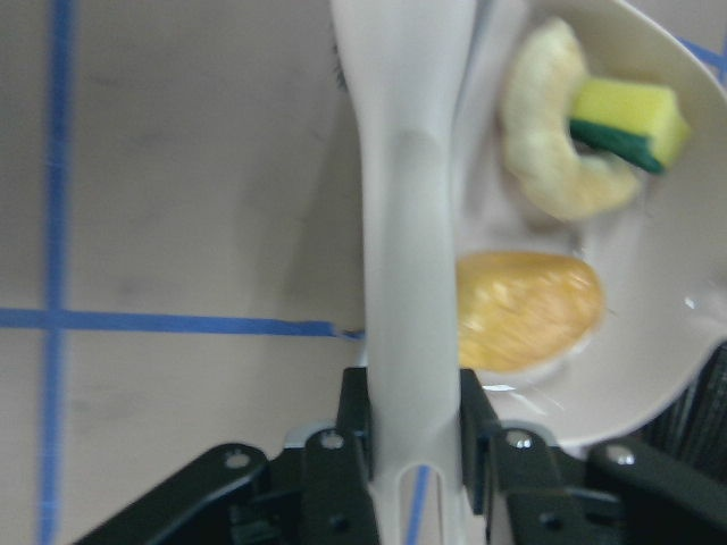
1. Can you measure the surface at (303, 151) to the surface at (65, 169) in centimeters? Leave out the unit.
12.0
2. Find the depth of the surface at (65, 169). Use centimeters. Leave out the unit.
25.6
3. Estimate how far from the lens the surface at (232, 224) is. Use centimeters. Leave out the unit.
29.3
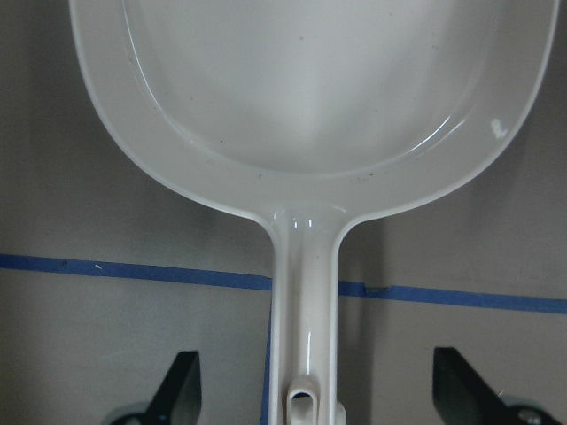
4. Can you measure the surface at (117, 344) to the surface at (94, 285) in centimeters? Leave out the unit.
4.4
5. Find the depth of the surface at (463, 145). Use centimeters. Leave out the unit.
22.0
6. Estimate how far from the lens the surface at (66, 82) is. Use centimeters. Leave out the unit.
23.7
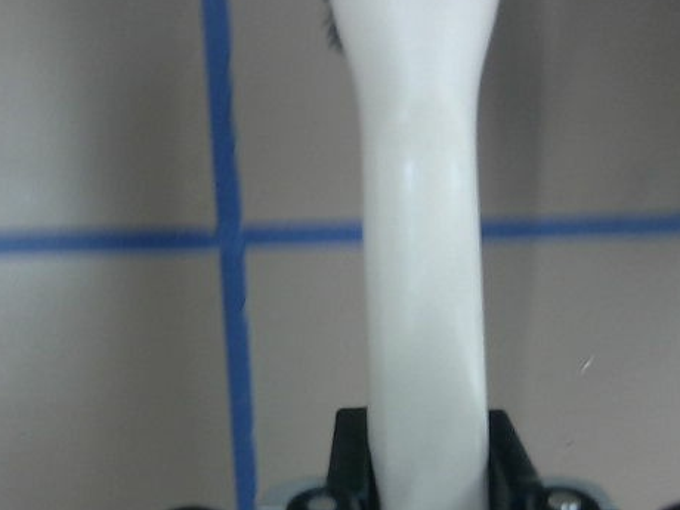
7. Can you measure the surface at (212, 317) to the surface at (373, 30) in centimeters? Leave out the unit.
17.9
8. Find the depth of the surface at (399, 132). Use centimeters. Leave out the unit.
13.6
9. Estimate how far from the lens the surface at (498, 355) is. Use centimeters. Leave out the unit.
31.2
